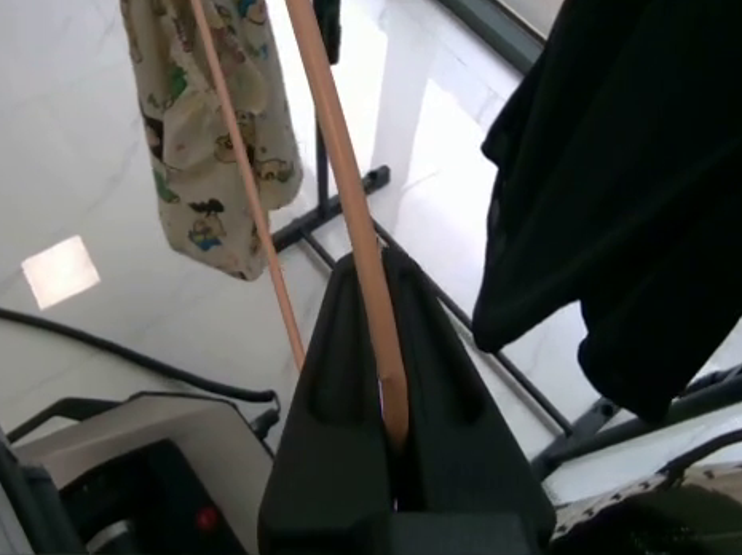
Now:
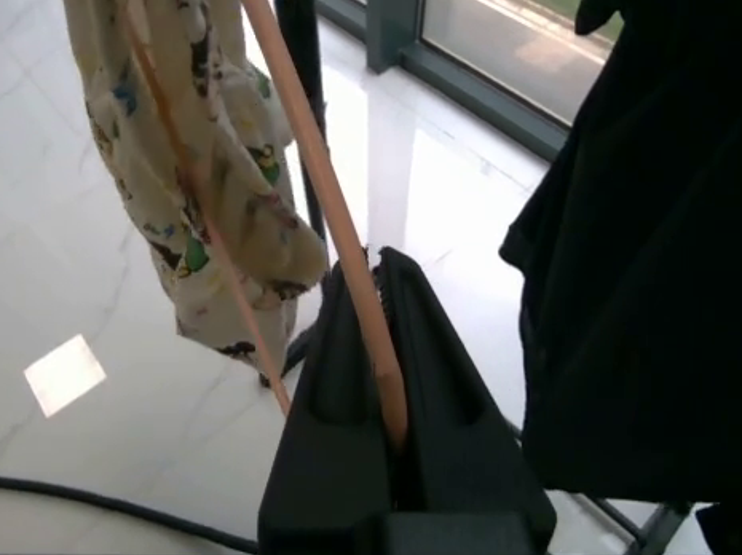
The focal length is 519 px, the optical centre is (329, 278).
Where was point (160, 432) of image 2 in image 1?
[153, 291]
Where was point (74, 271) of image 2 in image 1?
[87, 140]
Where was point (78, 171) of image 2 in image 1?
[99, 47]
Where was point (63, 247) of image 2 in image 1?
[78, 117]
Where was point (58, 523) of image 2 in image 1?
[53, 353]
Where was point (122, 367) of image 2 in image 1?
[124, 231]
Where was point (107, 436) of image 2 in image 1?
[105, 287]
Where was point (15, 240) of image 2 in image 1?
[32, 104]
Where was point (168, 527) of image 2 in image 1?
[152, 368]
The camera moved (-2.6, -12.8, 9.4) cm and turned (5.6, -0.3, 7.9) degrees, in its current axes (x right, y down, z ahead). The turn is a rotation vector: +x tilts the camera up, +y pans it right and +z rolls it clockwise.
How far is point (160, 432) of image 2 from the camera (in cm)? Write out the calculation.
Same point in image 1: (153, 291)
Lens distortion: small
With the camera's turn undone = (153, 291) rotated by (-5.6, 0.3, -7.9) degrees = (161, 366)
Shift in y = 366 - 432 = -66 px
Pixels from centre = 366 - 278 = 88 px
Depth = (focal length * move down - pixels from centre * move ahead) / shift = (519 * (-12.8) - 88 * 9.4) / (-66) = (-6643.2 - 827.2) / (-66) = -7470.4 / (-66) = 113.2 cm
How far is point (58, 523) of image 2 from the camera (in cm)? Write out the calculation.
Same point in image 1: (53, 353)
Lens distortion: small
With the camera's turn undone = (53, 353) rotated by (-5.6, 0.3, -7.9) degrees = (67, 443)
Shift in y = 443 - 523 = -80 px
Pixels from centre = 443 - 278 = 165 px
Depth = (focal length * move down - pixels from centre * move ahead) / shift = (519 * (-12.8) - 165 * 9.4) / (-80) = (-6643.2 - 1551) / (-80) = -8194.2 / (-80) = 102.4 cm
